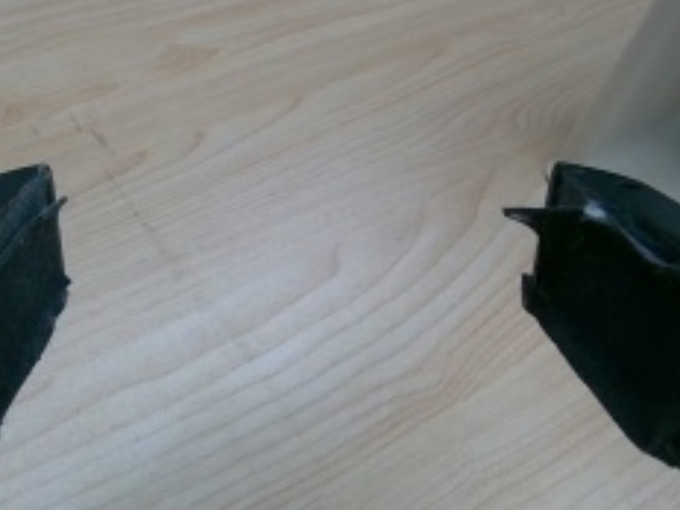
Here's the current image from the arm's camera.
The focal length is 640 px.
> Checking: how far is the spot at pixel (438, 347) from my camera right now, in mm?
266 mm
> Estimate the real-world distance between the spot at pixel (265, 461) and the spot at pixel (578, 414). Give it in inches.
4.8 in
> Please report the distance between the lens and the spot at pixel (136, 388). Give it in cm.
23.0 cm
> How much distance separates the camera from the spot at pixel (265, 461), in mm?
223 mm
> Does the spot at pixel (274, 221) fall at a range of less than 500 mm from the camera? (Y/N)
Y
